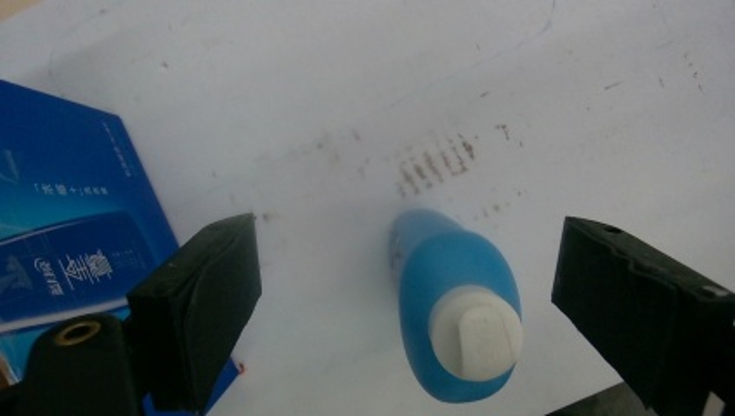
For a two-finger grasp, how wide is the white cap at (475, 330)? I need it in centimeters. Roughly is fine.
In reality, the white cap at (475, 330) is 3 cm wide.

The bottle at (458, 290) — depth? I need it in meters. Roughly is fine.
Measured from the camera, the bottle at (458, 290) is 0.14 m away.

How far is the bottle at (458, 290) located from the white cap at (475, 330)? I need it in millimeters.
Going straight from the bottle at (458, 290) to the white cap at (475, 330) covers 18 mm.

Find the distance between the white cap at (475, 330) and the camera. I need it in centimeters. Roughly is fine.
The distance from the camera to the white cap at (475, 330) is 13 cm.

